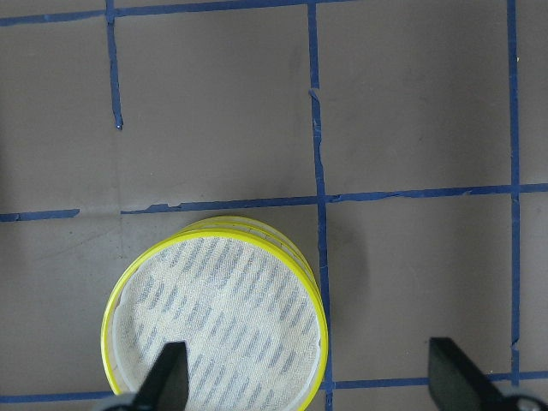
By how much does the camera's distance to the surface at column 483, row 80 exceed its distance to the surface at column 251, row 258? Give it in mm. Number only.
66

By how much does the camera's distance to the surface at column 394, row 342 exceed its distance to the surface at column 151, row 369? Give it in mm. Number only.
377

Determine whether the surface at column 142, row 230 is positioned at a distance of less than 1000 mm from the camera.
Yes

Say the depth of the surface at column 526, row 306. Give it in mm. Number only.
494

